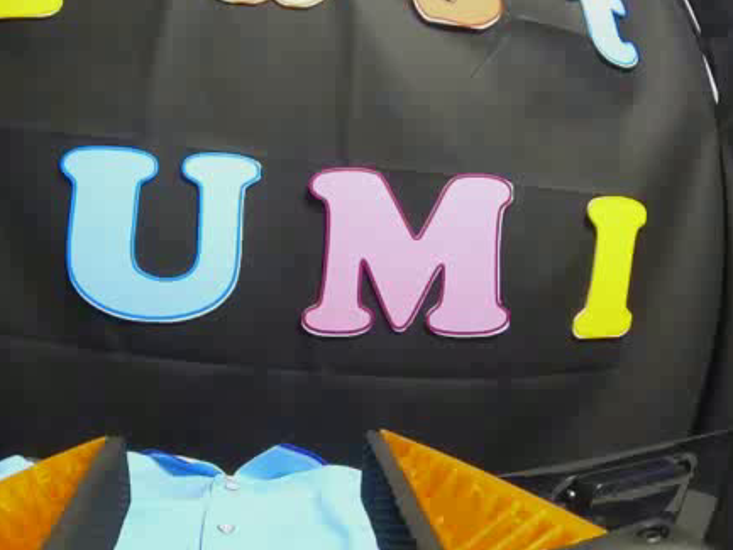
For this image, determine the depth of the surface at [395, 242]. Depth: 91.2 cm.
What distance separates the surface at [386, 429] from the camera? The depth is 90.0 cm.
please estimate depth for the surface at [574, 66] I'd say 100.9 cm.
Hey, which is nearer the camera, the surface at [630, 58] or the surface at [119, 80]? That would be the surface at [119, 80].
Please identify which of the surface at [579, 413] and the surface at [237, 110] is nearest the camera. It looks like the surface at [237, 110] is nearer.
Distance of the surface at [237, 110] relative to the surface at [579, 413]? Best guess: 88.3 cm.
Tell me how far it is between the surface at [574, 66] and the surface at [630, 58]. Somewhere around 17.6 cm.
